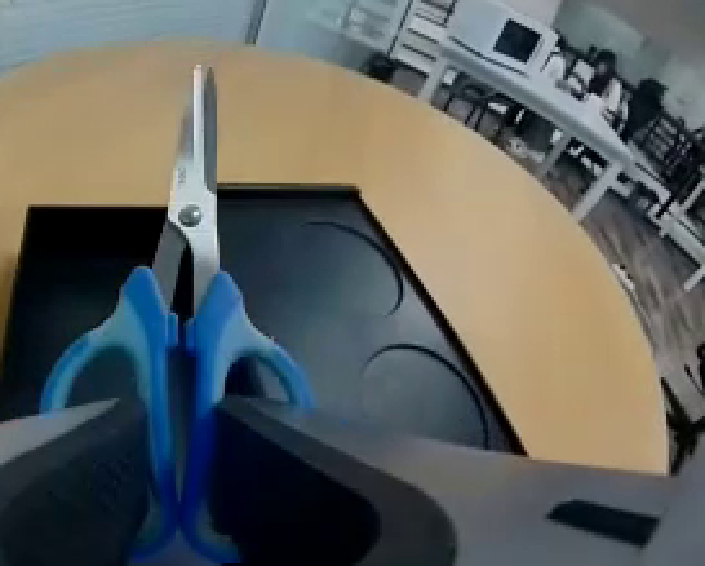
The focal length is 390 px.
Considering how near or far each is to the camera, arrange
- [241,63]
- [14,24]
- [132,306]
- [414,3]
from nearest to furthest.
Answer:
[132,306], [14,24], [241,63], [414,3]

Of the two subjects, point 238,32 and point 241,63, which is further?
point 238,32

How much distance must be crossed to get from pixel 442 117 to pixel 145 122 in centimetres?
63.4

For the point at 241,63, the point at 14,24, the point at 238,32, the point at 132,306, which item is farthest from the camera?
the point at 238,32

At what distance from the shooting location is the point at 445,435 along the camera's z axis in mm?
224

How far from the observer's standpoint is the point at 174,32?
0.788m

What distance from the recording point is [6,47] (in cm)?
39.2

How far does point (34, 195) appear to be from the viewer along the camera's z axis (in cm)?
25.8

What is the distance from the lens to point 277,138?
1.630 feet

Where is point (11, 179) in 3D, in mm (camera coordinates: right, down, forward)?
(-303, -88, 253)

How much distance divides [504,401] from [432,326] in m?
0.154

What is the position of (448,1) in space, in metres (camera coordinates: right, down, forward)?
(1.196, -2.724, 3.603)

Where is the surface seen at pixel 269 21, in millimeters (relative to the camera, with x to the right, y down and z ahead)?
(-224, -918, 1193)

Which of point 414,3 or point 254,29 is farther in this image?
point 414,3

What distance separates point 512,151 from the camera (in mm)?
3087

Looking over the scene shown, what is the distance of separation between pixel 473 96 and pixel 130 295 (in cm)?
317.2

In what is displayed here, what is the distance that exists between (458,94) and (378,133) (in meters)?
2.545

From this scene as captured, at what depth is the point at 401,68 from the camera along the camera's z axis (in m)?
3.387

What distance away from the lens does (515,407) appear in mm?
371

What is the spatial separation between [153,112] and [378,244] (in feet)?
1.127

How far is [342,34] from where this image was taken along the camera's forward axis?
201.4cm

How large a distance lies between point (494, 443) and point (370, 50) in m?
3.170

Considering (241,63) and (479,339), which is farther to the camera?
(241,63)
